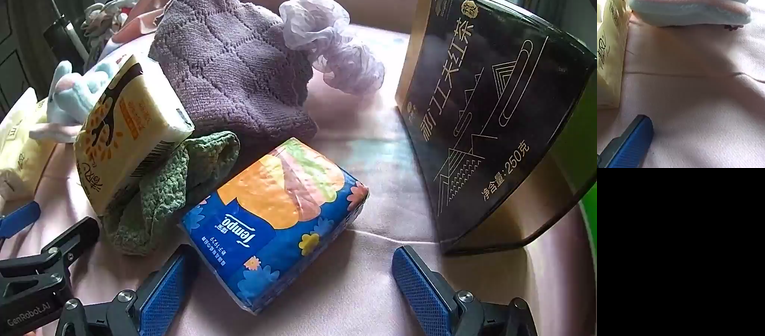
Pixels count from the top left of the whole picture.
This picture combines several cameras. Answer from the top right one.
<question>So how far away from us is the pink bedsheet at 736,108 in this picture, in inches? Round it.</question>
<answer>Approximately 4 in</answer>
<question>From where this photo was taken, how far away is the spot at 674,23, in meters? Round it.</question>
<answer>Approximately 0.13 m</answer>
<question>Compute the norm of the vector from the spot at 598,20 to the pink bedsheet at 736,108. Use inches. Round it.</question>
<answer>Approximately 4 in</answer>
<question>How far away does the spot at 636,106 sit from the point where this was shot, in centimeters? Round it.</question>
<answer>Approximately 13 cm</answer>
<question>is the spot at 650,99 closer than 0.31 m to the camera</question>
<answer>Yes</answer>
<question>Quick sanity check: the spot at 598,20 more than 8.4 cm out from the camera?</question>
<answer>Yes</answer>
